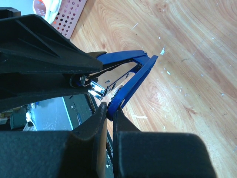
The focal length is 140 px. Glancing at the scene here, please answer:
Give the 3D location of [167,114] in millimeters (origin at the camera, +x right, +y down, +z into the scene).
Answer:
(91, 49, 262)

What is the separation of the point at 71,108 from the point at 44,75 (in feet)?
1.18

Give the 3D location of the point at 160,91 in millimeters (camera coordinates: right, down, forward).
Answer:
(81, 6, 272)

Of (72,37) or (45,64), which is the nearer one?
(45,64)

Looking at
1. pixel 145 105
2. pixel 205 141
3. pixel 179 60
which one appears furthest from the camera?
pixel 145 105

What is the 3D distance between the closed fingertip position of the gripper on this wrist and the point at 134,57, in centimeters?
8.7

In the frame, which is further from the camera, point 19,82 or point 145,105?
point 145,105

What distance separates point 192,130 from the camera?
23.3 centimetres

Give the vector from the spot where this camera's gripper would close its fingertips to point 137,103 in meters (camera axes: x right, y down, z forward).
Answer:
(0.050, 0.013, 0.159)

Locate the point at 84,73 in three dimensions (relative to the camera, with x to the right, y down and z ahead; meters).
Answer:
(-0.032, -0.014, 0.140)

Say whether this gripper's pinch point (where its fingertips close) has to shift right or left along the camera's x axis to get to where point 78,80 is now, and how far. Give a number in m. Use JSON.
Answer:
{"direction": "left", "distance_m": 0.033}

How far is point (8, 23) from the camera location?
0.349 feet

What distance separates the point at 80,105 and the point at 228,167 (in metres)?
0.38

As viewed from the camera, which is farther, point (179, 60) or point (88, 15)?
point (88, 15)

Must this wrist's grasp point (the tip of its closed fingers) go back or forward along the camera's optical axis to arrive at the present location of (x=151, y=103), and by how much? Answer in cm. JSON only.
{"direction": "forward", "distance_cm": 13.6}

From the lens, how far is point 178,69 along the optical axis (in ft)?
0.82

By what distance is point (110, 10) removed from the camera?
0.37 metres

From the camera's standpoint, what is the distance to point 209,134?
0.709ft

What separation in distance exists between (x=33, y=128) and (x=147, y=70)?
2.672 feet

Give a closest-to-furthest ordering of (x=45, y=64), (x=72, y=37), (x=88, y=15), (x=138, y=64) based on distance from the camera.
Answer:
(x=45, y=64), (x=138, y=64), (x=88, y=15), (x=72, y=37)

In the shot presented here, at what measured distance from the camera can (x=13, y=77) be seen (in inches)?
5.16

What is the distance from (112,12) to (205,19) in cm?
22.3

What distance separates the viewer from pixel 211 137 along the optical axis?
0.703 ft

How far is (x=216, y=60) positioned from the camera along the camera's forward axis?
210 millimetres

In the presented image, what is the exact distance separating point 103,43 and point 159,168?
0.39m

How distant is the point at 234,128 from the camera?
19.6 centimetres

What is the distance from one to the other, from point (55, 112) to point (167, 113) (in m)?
0.47
